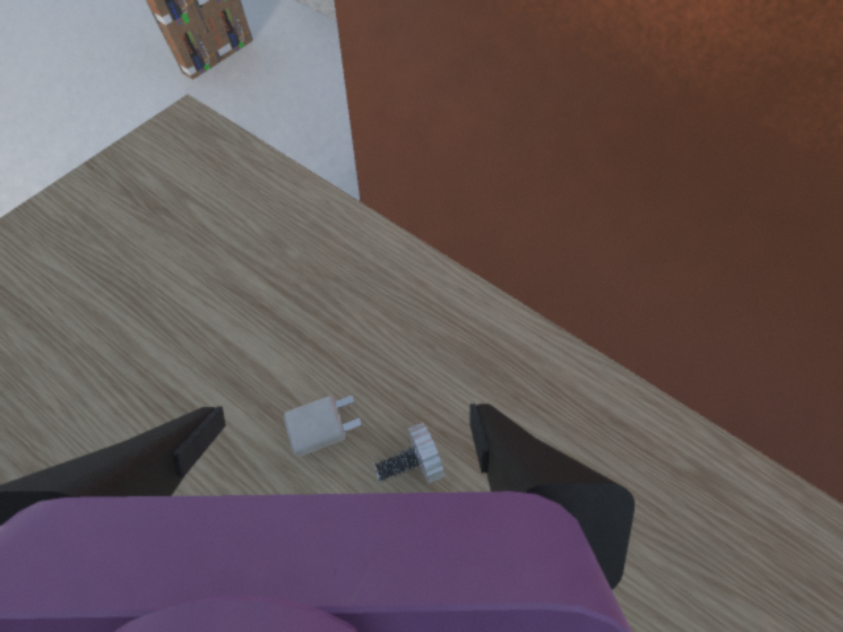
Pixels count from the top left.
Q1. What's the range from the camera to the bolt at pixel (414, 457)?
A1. 334mm

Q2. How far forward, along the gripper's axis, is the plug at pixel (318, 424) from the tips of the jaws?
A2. 173mm

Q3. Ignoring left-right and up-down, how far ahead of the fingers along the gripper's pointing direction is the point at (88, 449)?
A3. 174mm

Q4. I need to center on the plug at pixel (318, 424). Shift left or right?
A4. left

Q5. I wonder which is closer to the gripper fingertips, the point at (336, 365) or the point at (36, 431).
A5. the point at (336, 365)

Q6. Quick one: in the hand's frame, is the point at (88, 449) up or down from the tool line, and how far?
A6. 134mm down

